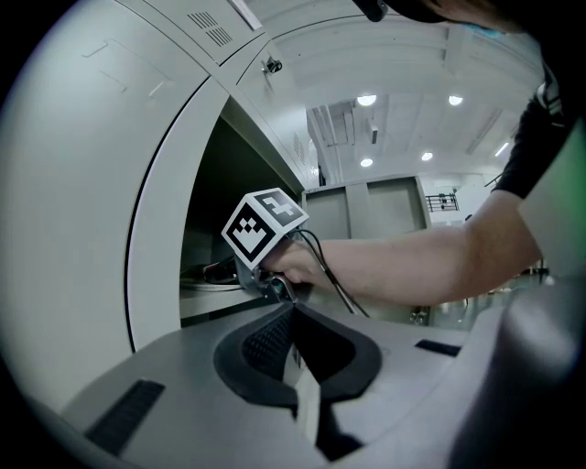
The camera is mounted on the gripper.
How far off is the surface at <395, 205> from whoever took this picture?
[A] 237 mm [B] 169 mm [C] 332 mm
A
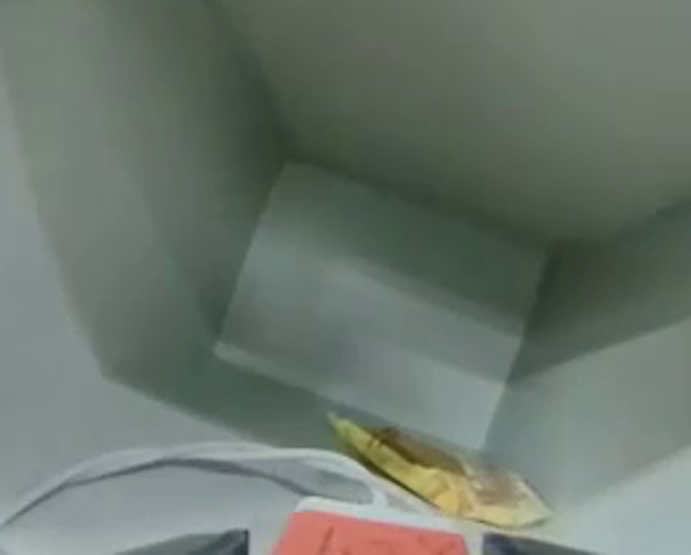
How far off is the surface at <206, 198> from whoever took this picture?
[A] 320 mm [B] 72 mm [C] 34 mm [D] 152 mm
A
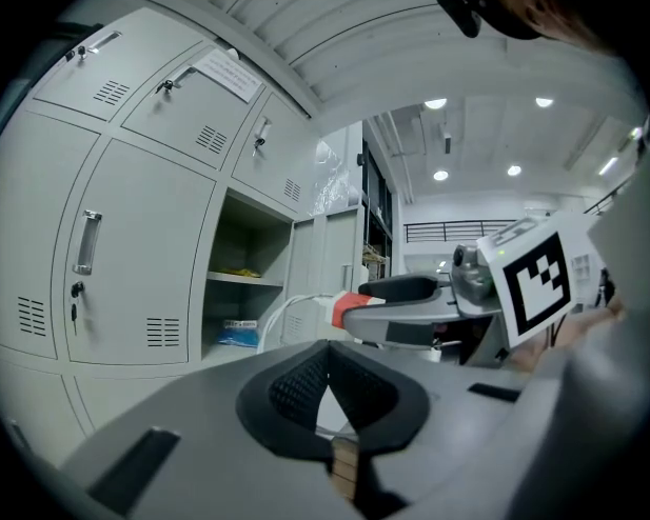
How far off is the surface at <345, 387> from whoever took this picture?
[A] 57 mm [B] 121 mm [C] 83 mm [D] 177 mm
C
